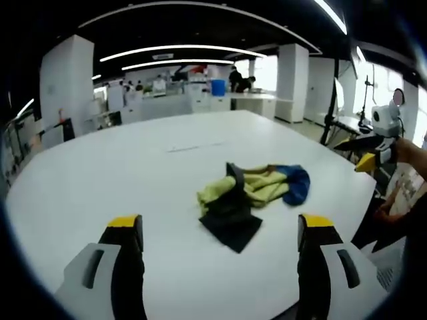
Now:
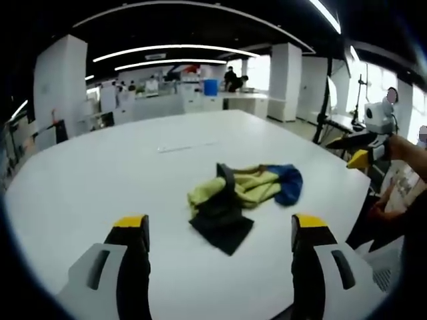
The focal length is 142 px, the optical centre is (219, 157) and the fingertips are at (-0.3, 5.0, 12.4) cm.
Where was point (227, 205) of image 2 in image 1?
[237, 203]
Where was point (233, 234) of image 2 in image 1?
[241, 232]
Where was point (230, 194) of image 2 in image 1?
[240, 193]
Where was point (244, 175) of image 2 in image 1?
[252, 174]
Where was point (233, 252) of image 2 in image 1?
[242, 250]
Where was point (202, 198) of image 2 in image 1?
[212, 196]
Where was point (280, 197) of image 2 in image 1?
[288, 196]
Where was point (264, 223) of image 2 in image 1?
[272, 222]
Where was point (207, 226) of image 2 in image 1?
[217, 224]
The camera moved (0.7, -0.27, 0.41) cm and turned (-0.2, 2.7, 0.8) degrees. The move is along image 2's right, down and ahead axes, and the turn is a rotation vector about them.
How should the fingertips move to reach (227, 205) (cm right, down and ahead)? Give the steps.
Match in image 1: (237, 203)
Lens distortion: small
Without the rotation = (237, 203) rotated by (0.2, -2.7, -0.8) degrees = (231, 202)
Shift in x = 231 - 227 = 4 px, too small to triangulate
Depth by eye ~ 27.0 cm
Right of the camera ~ 1.7 cm
Down from the camera ~ 9.4 cm
Offset = (right, down, depth) - fingertips = (1.7, 9.4, 27.0) - (-0.3, 5.0, 12.4) = (2.0, 4.4, 14.6) cm
Would closing now pinch that exact spot? no
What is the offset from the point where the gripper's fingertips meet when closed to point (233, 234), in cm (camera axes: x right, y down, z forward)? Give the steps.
Match in image 1: (241, 232)
Lens distortion: too large to triangulate
Depth by eye ~ 23.7 cm
Right of the camera ~ 2.6 cm
Down from the camera ~ 14.3 cm
Offset = (right, down, depth) - fingertips = (2.6, 14.3, 23.7) - (-0.3, 5.0, 12.4) = (2.9, 9.3, 11.3) cm
Would closing now pinch that exact spot? no
